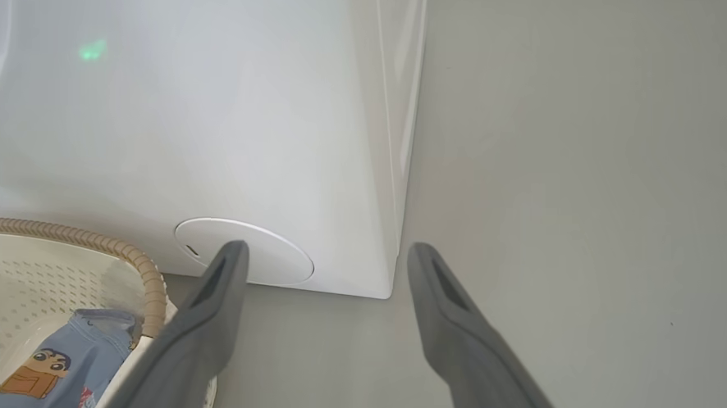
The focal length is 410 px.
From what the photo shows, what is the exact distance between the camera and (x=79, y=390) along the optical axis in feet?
0.833

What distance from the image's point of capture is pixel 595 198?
40.8 centimetres

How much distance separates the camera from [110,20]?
149 mm

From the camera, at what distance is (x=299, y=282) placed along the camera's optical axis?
33.0 centimetres

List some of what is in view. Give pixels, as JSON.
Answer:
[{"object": "round cover", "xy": [258, 259]}]

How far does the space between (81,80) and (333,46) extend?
124 millimetres

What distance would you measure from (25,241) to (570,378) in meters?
0.437

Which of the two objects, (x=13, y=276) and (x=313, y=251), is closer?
(x=313, y=251)

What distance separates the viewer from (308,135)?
0.618 ft

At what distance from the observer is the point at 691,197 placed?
40.0 centimetres

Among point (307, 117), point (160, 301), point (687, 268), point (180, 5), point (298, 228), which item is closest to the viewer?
point (180, 5)

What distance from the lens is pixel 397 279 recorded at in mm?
375

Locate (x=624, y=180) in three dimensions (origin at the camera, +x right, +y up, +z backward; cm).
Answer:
(25.4, 2.2, -41.8)

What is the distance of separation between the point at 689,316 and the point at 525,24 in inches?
16.60

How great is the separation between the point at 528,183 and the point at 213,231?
0.314m

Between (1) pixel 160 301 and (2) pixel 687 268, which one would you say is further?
(2) pixel 687 268

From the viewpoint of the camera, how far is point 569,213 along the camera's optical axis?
1.316ft

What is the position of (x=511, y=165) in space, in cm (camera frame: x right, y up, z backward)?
(15.5, 3.9, -44.3)
